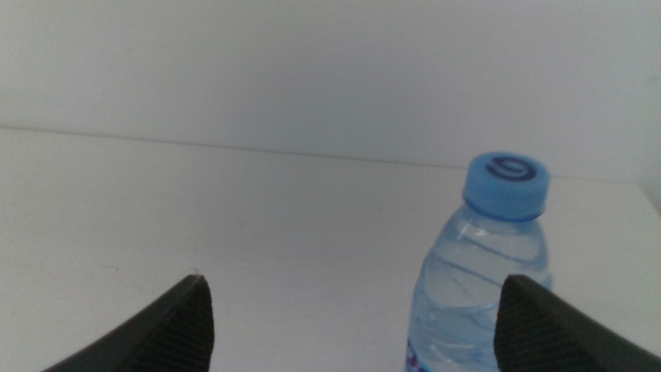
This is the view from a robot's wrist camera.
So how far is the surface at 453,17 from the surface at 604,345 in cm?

40.9 centimetres

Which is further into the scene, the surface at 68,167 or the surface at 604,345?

the surface at 68,167

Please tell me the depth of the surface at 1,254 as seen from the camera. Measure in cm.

40.4 centimetres

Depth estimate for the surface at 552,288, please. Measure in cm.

36.3 centimetres

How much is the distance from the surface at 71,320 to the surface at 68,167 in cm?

26.4 centimetres

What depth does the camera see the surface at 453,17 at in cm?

44.1 centimetres

